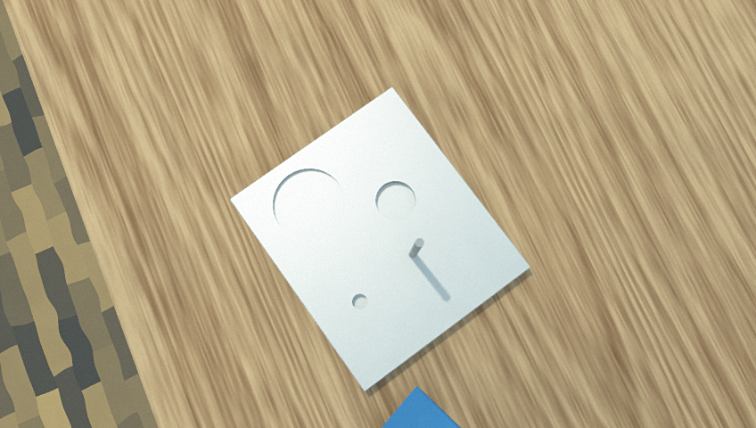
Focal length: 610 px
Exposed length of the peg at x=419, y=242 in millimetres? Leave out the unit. 58
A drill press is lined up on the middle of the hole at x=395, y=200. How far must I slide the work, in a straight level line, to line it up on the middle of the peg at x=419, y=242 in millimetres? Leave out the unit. 33
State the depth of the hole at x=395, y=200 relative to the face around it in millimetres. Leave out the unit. 5
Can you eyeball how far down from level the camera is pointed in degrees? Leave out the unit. 80
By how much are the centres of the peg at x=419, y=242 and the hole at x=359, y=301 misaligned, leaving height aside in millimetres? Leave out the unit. 41
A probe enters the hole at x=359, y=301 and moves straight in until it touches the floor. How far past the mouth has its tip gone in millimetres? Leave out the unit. 5
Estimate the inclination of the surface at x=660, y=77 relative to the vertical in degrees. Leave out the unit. 90
